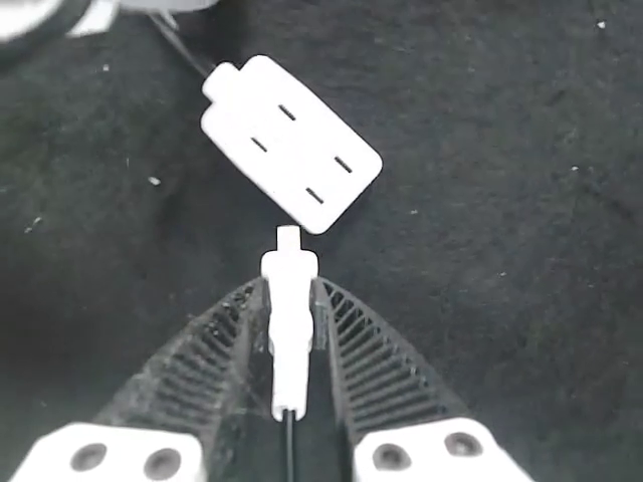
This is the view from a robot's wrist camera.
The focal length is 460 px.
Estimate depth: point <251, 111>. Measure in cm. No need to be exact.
Maybe 13 cm.
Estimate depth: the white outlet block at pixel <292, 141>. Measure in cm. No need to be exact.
Maybe 13 cm.
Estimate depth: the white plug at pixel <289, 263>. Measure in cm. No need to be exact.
Maybe 13 cm.
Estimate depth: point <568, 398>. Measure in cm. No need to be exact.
Maybe 16 cm.
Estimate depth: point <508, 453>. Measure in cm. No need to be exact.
Maybe 16 cm.
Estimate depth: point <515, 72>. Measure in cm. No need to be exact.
Maybe 15 cm.
